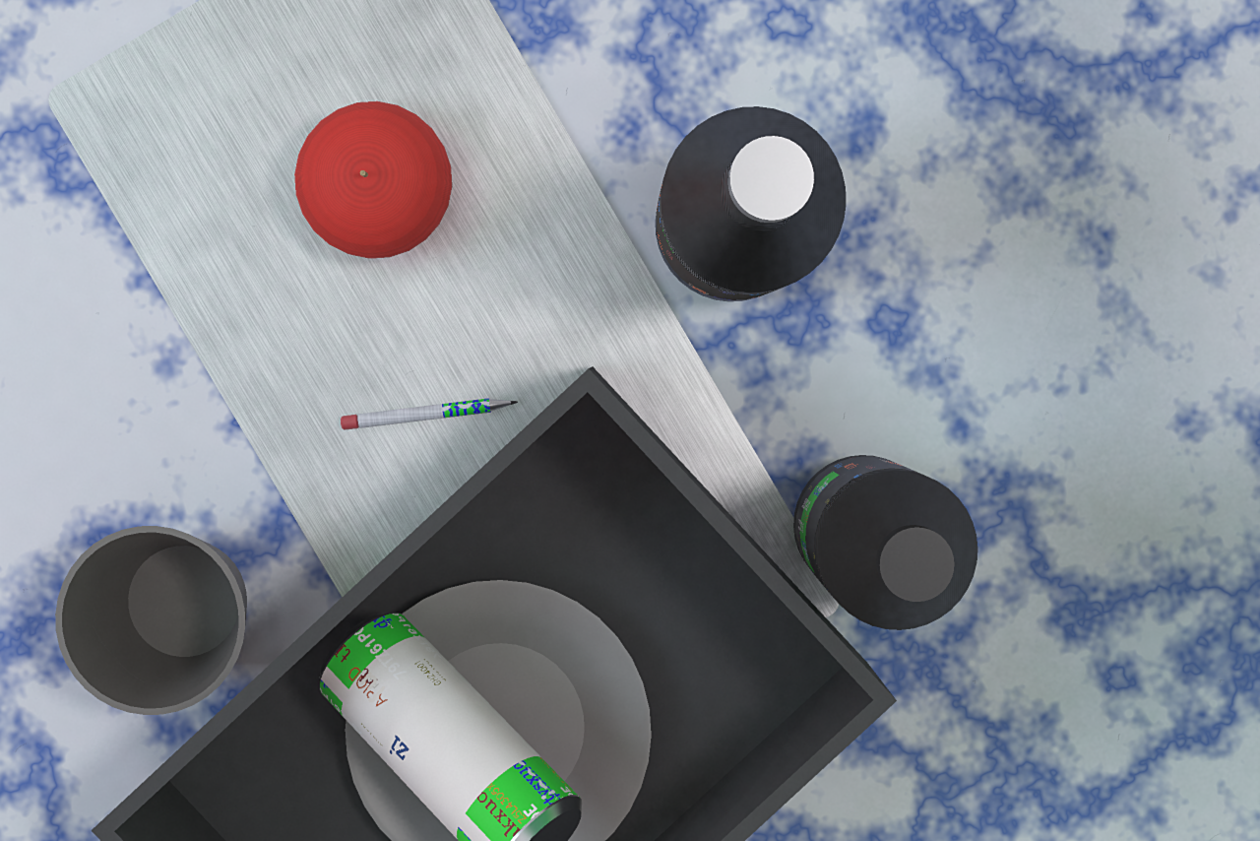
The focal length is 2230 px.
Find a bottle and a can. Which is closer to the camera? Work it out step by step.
Bottle: pixel (886, 541), depth ≈ 90.0 cm
Can: pixel (444, 737), depth ≈ 100.8 cm
Comparison: 90.0 < 100.8
Answer: bottle
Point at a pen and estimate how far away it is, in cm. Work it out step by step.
Position in the image: (422, 413)
Opposite edges: (340, 423), (517, 401)
Size in the image = √((517 - 340)² + (423 - 401)²) = 178 px
Physical size ≈ 8.7 cm
Depth = focal length · physical size / size in the image = 2230 · 8.7 / 178 = 109.0 cm
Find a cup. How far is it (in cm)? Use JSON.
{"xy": [152, 619], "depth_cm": 110.0}
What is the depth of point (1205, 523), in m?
1.104
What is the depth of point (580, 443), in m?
1.096
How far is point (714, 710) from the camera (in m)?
1.101
